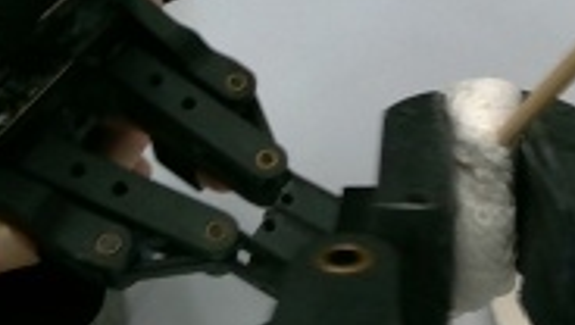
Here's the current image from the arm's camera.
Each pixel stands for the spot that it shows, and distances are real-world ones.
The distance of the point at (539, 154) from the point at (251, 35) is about 347 millimetres.
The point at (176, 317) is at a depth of 287 millimetres.
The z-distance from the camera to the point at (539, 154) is 84 millimetres.
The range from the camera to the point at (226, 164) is 168 millimetres.
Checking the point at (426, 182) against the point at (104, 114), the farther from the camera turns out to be the point at (104, 114).
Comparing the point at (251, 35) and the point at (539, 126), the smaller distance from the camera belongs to the point at (539, 126).
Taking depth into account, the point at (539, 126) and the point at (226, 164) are 91 millimetres apart.
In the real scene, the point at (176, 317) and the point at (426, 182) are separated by 223 millimetres, point to point.
